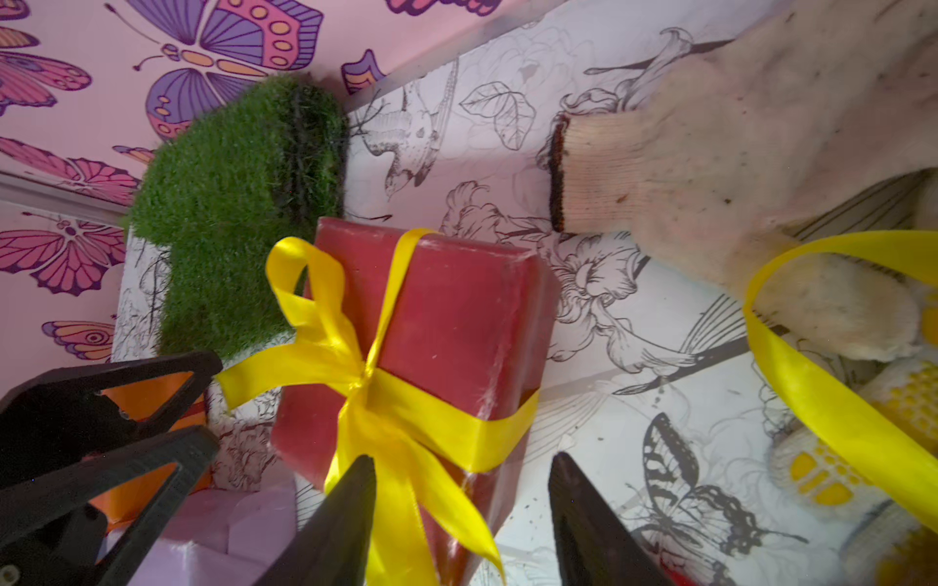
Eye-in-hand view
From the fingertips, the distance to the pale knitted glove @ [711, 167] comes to 17.2 cm.
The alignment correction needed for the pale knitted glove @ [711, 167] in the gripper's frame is 12.0 cm to the right and 6.5 cm up.
